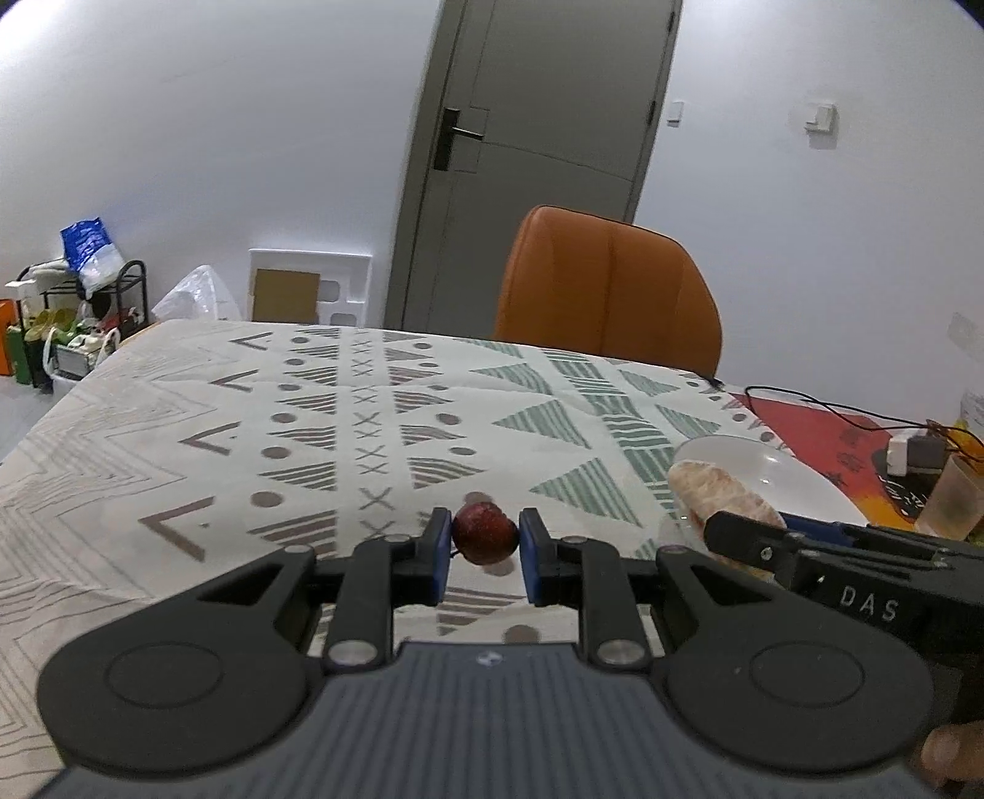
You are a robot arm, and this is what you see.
For the small dark red fruit near column 483, row 533 to reach the white plate near column 784, row 481, which depth direction relative to the camera is needed: farther or closer? farther
Given that the small dark red fruit near column 483, row 533 won't move, must the white plate near column 784, row 481 go left or right to reach it? left
Does the small dark red fruit near column 483, row 533 have a width larger than 50 mm? Answer yes or no. no
